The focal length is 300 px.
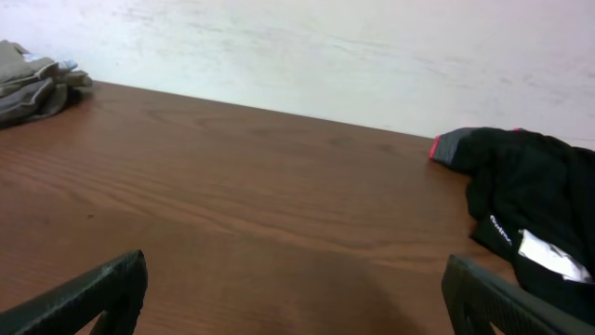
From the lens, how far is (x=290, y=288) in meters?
0.273

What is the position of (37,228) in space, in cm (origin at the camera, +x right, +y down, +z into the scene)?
(-25.5, 6.1, 29.6)

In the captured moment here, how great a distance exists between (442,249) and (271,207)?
0.656ft

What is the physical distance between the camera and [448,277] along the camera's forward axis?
0.093 m

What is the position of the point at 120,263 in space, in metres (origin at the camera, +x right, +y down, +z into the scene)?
(-0.049, 0.028, 0.085)

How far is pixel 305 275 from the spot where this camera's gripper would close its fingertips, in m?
0.203

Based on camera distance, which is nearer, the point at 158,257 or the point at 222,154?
the point at 158,257

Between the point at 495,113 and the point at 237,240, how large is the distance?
0.506 metres

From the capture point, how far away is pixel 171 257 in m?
0.286

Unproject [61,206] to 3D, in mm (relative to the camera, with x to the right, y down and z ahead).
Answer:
(-254, 43, 325)

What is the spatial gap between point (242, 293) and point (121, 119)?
0.399 meters

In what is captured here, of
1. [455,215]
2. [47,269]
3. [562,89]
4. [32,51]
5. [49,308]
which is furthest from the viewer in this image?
[32,51]

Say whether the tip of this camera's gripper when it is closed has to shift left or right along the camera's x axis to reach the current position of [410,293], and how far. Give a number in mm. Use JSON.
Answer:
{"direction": "right", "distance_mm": 109}

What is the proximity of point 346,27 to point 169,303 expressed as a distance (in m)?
0.478

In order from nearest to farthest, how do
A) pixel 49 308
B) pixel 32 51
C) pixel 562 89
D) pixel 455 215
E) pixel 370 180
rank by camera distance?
pixel 49 308 → pixel 455 215 → pixel 370 180 → pixel 562 89 → pixel 32 51

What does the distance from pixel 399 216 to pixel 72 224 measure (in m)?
0.364

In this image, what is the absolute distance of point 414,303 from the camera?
27.2 cm

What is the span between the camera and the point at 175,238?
1.001 feet

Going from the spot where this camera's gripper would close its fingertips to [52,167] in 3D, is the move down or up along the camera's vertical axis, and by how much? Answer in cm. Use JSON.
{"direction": "up", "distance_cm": 3.3}

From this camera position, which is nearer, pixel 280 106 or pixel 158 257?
pixel 158 257

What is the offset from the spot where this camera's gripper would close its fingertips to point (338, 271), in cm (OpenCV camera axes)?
(4.3, 6.7, 19.9)

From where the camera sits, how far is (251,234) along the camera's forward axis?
322 mm

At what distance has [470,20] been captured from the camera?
0.473m

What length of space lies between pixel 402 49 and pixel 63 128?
56.2cm

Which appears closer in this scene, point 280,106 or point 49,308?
point 49,308

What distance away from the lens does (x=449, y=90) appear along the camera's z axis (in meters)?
0.531

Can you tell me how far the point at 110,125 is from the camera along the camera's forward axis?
0.489m
